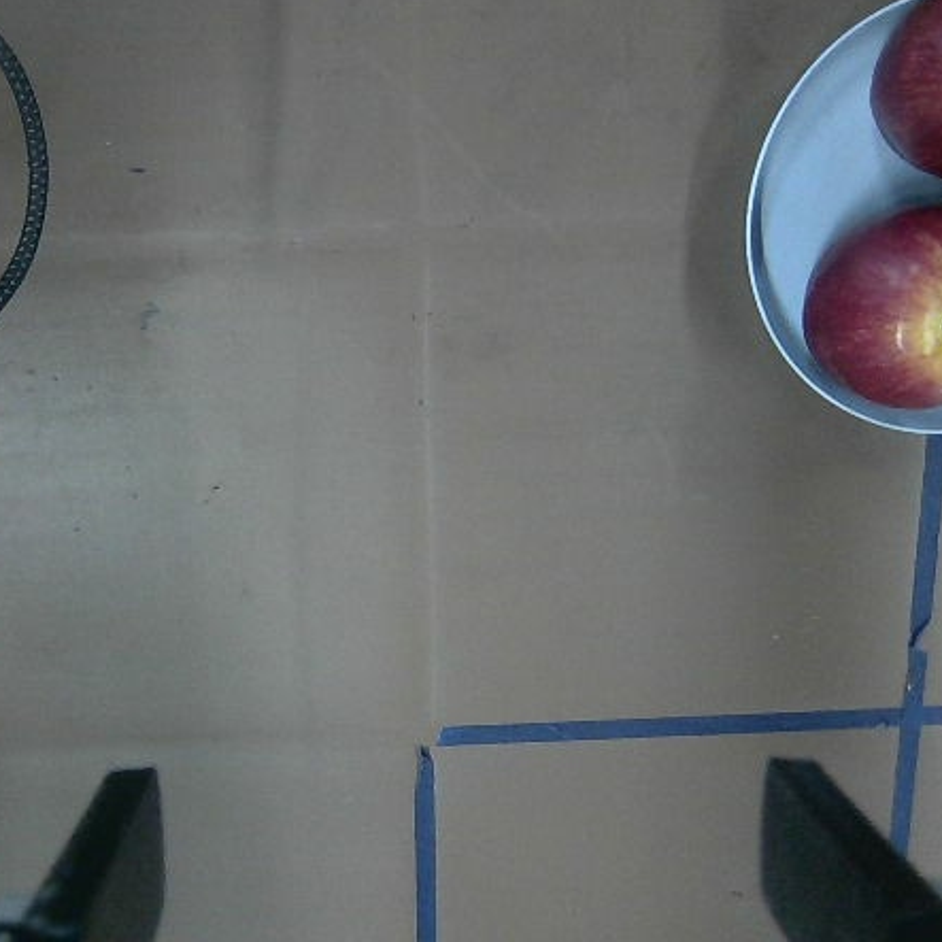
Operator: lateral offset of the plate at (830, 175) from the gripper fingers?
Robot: 0.175 metres to the right to line up with the plate at (830, 175).
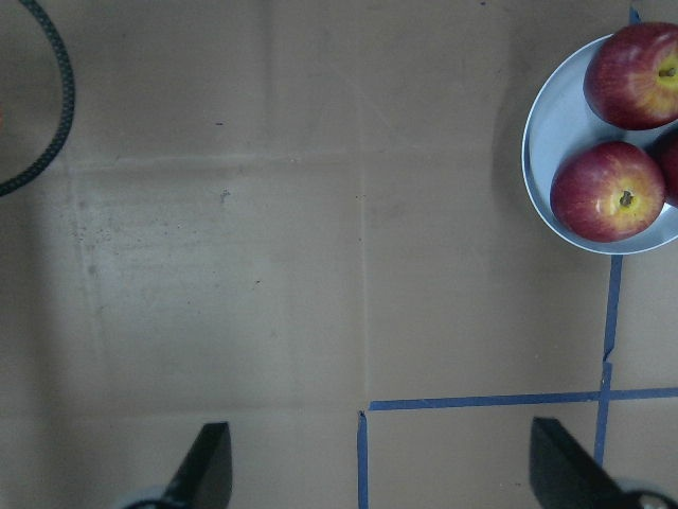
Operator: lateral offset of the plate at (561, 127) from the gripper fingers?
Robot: 0.174 metres to the right to line up with the plate at (561, 127).
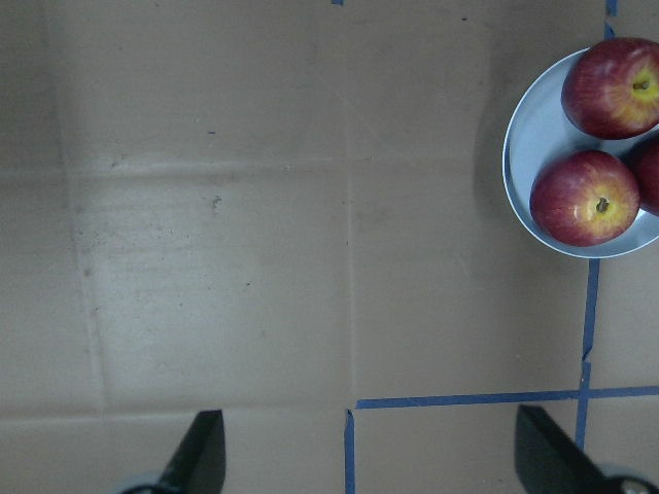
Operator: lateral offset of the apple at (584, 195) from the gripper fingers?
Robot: 0.182 metres to the right to line up with the apple at (584, 195).
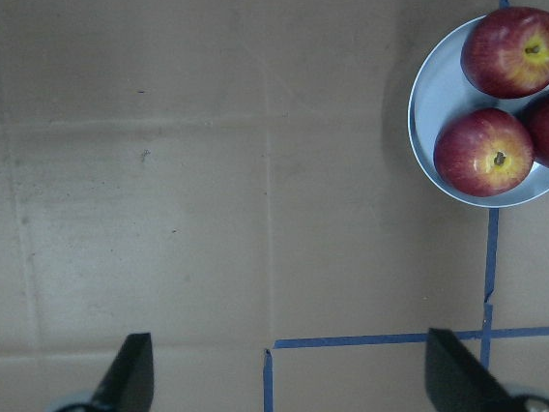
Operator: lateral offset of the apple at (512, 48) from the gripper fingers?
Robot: 0.198 metres to the right to line up with the apple at (512, 48).
